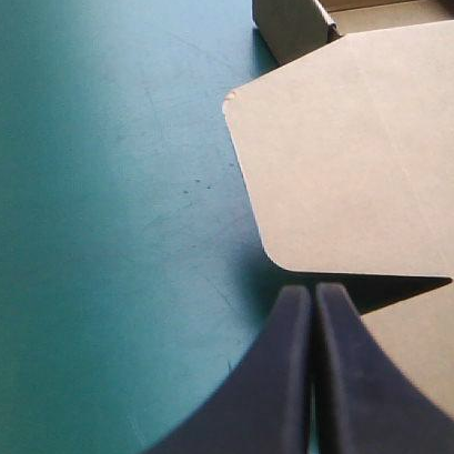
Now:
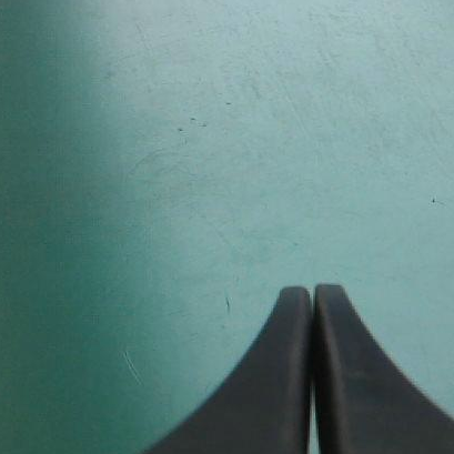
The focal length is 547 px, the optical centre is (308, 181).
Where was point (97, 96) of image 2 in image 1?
[107, 159]
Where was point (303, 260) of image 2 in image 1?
hidden
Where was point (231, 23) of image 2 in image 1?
[234, 85]
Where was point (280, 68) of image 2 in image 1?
hidden
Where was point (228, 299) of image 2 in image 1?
[230, 362]
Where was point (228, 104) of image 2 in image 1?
[231, 166]
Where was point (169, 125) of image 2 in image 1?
[175, 188]
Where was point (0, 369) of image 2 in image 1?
[16, 434]
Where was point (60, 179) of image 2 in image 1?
[72, 243]
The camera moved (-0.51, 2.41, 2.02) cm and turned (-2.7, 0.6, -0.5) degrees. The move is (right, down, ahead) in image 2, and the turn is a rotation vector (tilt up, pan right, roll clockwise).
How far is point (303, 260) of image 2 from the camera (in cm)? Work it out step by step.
Match in image 1: hidden, so can't triangulate
Depth by eye ≈ 31.6 cm
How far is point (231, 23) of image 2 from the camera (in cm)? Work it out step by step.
Match in image 1: (234, 85)
Lens distortion: small
Without the rotation = (234, 85) rotated by (2.7, -0.6, 0.5) degrees = (228, 57)
Disparity in y = 57 - 23 = 34 px
Pixels from centre = 57 - 181 = -124 px
Depth = (focal length * move down - pixels from centre * move ahead) / disparity = (547 * 2.41 - (-124) * 2.02) / 34 = (1318.27 - (-250.48)) / 34 = 1568.75 / 34 = 46.1 cm
